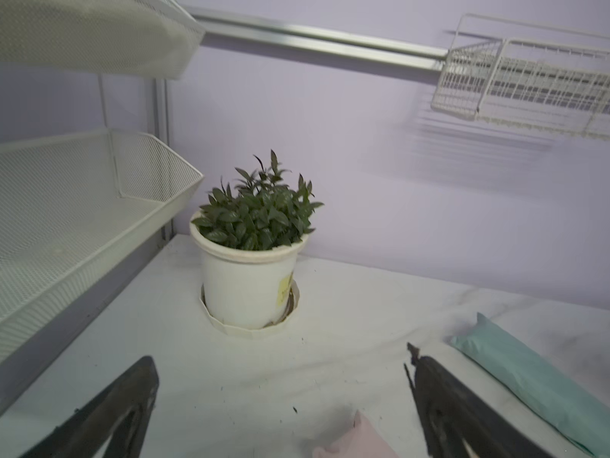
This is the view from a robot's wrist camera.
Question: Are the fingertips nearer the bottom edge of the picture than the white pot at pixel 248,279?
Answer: Yes.

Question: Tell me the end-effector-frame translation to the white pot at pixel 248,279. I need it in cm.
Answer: 5.1cm to the left, 11.2cm down, 19.5cm forward.

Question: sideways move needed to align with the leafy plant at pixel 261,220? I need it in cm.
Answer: 3.4cm to the left.

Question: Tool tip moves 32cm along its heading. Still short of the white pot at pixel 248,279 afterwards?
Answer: No.

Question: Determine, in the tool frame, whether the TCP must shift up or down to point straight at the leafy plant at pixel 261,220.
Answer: Down.

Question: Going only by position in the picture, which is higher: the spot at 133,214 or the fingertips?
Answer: The spot at 133,214.

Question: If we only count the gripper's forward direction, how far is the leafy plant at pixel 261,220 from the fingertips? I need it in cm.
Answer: 21.9cm.

